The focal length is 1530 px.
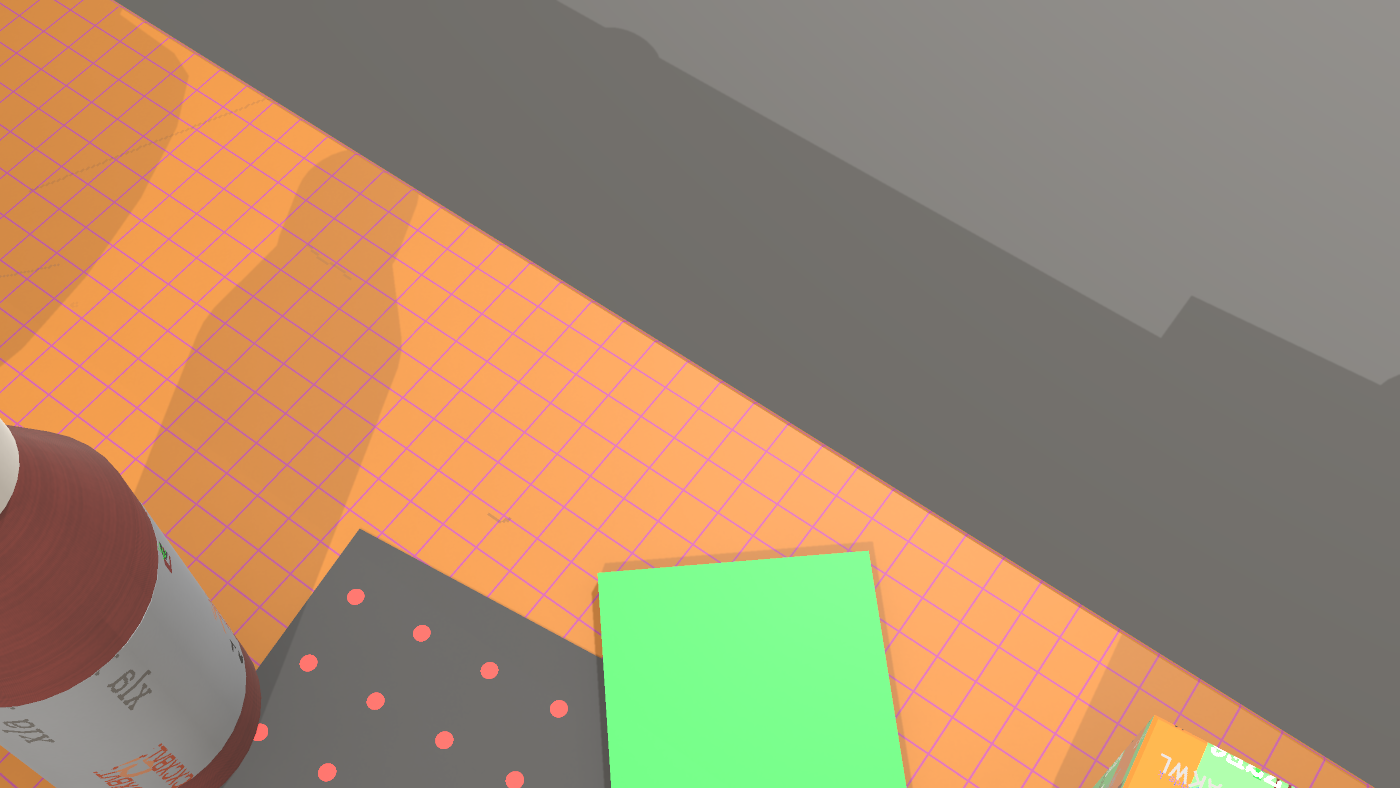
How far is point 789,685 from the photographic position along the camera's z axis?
0.366 metres

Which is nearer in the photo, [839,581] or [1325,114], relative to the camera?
[839,581]

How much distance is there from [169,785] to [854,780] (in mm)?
154

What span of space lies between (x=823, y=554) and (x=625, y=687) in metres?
0.060

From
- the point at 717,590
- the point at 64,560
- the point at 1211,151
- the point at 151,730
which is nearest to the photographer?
the point at 64,560

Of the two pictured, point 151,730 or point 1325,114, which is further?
point 1325,114

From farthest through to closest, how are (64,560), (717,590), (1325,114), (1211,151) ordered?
1. (1211,151)
2. (1325,114)
3. (717,590)
4. (64,560)

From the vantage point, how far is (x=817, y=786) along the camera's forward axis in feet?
1.163

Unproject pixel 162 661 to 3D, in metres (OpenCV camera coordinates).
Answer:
(-0.107, 0.053, 0.304)

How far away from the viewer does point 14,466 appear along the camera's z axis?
25.6 centimetres

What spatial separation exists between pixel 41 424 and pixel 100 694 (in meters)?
0.138

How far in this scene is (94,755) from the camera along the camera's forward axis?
311 mm

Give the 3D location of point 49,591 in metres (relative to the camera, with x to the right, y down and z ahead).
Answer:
(-0.113, 0.034, 0.267)

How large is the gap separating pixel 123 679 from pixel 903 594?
0.185 m

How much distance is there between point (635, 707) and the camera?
1.192 feet

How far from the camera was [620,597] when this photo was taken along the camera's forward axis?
1.238 ft

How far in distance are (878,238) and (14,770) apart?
1.778 feet

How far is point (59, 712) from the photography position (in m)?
0.289

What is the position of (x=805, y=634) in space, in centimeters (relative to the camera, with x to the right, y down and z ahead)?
(2.6, 5.9, 37.3)

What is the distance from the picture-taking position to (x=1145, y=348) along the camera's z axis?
73.6 cm

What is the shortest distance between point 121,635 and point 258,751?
0.284 ft

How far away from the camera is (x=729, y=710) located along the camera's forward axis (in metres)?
0.363

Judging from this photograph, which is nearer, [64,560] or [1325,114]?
[64,560]
